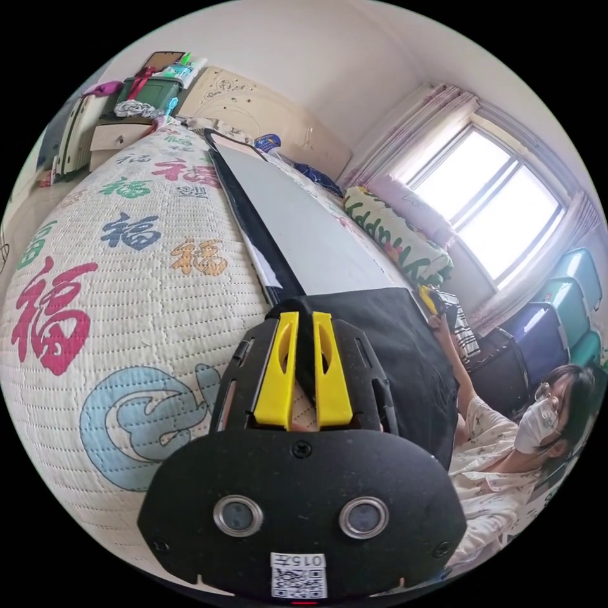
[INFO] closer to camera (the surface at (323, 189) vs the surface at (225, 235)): The surface at (225, 235)
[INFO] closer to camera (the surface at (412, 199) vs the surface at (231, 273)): The surface at (231, 273)
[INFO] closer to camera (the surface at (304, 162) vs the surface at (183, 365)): The surface at (183, 365)
